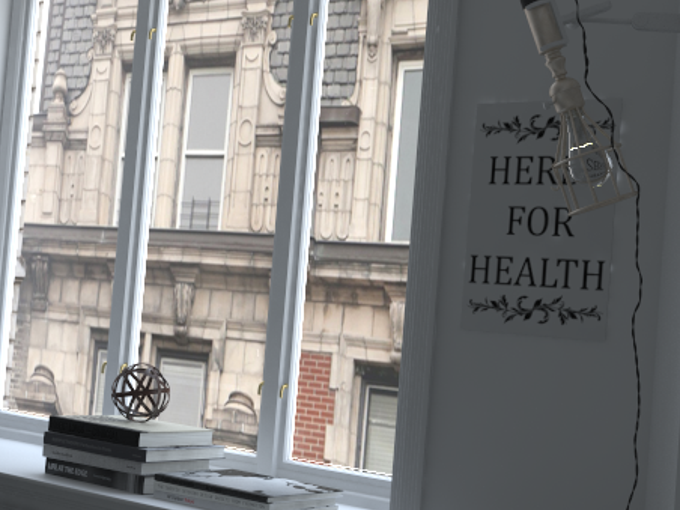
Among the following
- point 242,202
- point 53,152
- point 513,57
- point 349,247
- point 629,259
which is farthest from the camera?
point 53,152

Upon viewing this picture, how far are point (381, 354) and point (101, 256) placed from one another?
3.32 ft

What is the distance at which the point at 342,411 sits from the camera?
3294mm

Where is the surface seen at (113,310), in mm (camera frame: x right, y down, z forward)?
(-638, 157, 3728)

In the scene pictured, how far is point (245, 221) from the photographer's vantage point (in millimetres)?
3521

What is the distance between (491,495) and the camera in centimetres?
264

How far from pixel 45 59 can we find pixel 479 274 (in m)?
1.90

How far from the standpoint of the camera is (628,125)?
2.54 meters

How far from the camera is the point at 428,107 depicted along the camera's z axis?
9.20 feet

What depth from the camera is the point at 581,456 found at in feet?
8.34

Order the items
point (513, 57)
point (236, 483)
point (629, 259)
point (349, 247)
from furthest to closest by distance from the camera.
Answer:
point (349, 247) > point (236, 483) > point (513, 57) > point (629, 259)

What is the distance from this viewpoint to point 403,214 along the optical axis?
10.6 feet

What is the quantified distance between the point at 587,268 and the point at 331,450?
997 millimetres

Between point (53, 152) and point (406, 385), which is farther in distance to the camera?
point (53, 152)

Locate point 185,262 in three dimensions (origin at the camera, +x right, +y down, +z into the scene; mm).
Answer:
(-423, 21, 3633)

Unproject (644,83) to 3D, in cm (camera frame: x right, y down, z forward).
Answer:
(57, -32, 253)

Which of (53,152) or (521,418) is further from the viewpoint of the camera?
(53,152)

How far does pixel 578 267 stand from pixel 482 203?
0.81 feet

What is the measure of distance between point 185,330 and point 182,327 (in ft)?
0.04

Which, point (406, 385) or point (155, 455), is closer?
point (406, 385)

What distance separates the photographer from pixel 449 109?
2.76 meters

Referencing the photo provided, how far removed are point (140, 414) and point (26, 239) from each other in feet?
3.01

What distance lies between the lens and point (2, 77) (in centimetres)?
407
